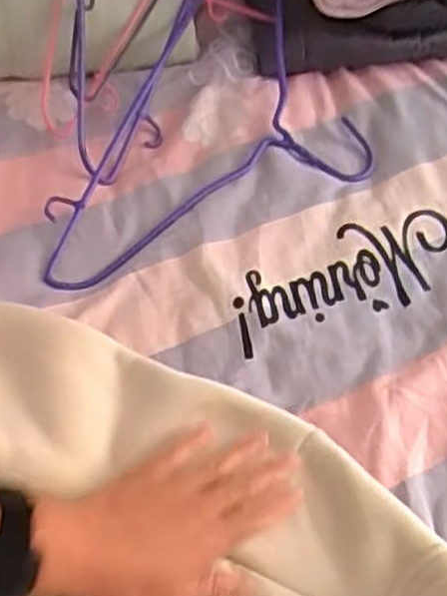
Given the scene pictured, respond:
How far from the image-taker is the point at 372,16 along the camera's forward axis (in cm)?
74.3

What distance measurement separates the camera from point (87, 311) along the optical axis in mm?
609

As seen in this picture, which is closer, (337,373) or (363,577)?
(363,577)

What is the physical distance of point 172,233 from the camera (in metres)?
0.65

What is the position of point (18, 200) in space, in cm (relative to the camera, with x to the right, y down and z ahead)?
(-17.3, -8.2, 66.6)

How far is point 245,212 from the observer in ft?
2.20

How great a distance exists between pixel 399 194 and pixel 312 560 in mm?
328

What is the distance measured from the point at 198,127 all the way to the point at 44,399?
0.31 meters

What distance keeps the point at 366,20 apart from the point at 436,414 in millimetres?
367

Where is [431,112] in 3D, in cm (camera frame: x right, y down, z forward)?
(18.1, -16.1, 73.8)

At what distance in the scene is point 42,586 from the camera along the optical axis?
42.1cm

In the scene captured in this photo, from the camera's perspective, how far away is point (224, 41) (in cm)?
76.7

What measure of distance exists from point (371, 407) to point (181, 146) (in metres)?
0.29

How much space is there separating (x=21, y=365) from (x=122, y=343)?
87 millimetres

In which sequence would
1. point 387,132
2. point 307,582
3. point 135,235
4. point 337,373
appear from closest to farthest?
point 307,582
point 337,373
point 135,235
point 387,132

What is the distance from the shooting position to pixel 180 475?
508 millimetres

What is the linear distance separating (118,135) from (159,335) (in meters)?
0.20

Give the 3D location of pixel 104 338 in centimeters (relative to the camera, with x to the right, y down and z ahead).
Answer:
(-8.7, 3.0, 57.3)

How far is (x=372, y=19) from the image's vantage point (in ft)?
2.44

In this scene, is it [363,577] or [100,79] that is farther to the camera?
[100,79]

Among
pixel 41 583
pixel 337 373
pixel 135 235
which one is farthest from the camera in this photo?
pixel 135 235

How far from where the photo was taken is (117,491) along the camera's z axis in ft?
1.57

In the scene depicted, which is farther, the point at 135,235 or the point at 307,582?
the point at 135,235
